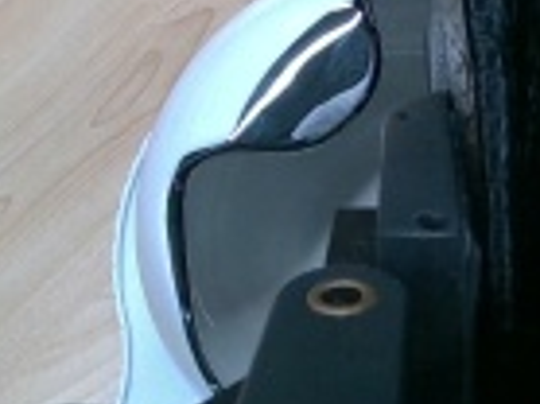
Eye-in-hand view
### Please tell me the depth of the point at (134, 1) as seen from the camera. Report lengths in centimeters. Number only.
32.4

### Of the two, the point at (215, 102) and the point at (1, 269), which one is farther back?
point at (1, 269)

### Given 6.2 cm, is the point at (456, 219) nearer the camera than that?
Nope

